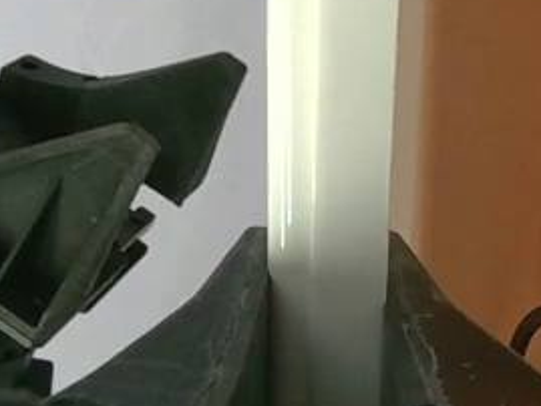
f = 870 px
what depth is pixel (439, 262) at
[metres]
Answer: Approximately 0.309 metres.
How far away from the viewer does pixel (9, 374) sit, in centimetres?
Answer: Approximately 38.7 centimetres.
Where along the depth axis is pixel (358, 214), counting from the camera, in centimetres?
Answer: Approximately 10.6 centimetres.
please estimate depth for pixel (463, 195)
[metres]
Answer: Approximately 0.302 metres.
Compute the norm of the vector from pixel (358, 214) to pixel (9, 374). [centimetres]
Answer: Approximately 31.5 centimetres.
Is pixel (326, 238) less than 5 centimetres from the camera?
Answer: No.
